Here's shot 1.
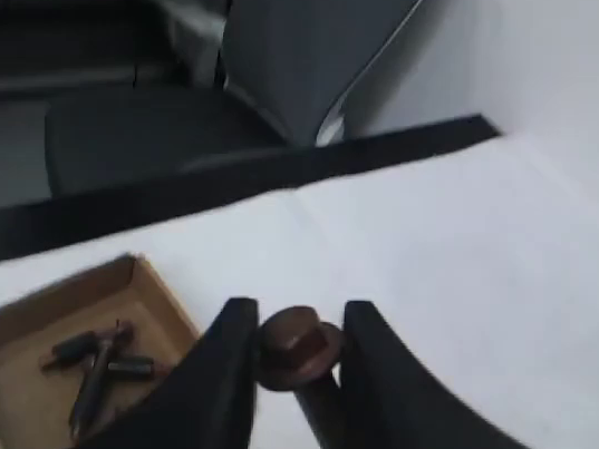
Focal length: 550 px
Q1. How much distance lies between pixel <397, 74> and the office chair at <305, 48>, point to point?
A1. My estimate is 179mm.

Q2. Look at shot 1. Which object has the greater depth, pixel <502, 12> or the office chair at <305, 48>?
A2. The office chair at <305, 48> is farther.

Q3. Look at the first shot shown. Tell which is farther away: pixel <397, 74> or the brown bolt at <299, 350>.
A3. That's pixel <397, 74>.

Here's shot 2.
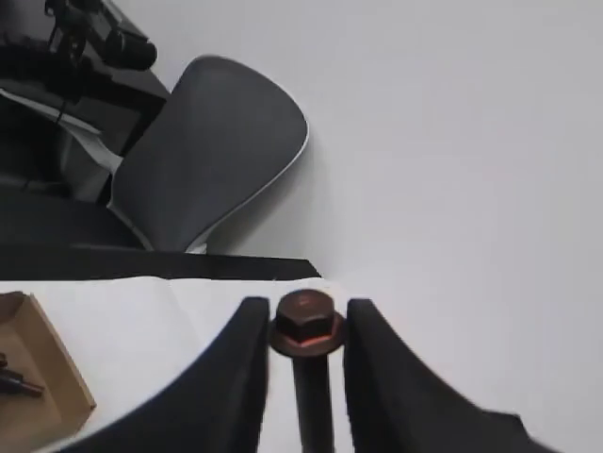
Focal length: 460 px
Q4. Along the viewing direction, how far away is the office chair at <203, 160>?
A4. Roughly 1090mm from the viewpoint.

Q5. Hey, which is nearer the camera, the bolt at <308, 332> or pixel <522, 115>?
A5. That would be the bolt at <308, 332>.

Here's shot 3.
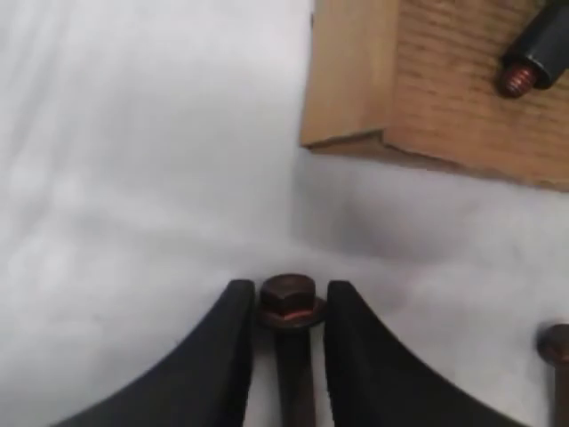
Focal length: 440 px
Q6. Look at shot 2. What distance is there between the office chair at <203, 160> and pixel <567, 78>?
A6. approx 744mm

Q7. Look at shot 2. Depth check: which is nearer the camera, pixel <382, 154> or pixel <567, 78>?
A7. pixel <567, 78>

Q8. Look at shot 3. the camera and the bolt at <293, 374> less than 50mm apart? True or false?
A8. false

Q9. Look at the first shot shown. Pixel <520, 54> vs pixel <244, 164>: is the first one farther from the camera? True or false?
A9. true

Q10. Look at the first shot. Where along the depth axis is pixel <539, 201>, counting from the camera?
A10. Roughly 746mm.

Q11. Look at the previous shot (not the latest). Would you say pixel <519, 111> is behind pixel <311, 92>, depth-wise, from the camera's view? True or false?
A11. false

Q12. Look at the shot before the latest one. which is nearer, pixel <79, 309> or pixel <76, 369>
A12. Pixel <76, 369>, by the look of it.

